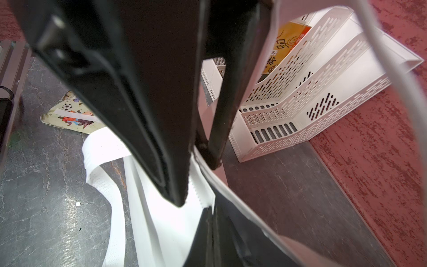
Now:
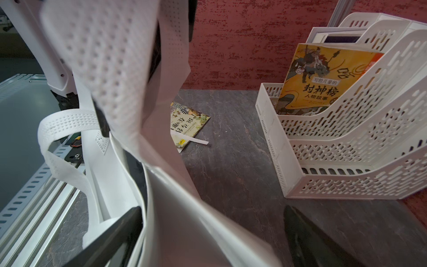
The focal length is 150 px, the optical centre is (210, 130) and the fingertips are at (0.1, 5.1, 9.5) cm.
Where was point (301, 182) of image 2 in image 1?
[253, 150]
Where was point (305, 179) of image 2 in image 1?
[256, 148]
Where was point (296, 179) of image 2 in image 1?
[249, 148]
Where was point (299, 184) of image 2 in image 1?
[252, 151]
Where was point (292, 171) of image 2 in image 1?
[246, 141]
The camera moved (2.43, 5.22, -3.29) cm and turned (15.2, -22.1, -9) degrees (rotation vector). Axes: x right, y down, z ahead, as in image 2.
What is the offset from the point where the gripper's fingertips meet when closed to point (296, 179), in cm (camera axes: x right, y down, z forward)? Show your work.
Same point in image 1: (249, 148)
Lens distortion: small, but non-square pixels can throw off triangulation
Depth by eye ~ 28.7 cm
Right of the camera ~ 16.4 cm
Down from the camera ~ 8.6 cm
From the fingertips = (right, down, depth) - fingertips = (16.4, 8.6, 28.7) - (0.1, 5.1, 9.5) = (16.3, 3.5, 19.2) cm
Between the fingers? no
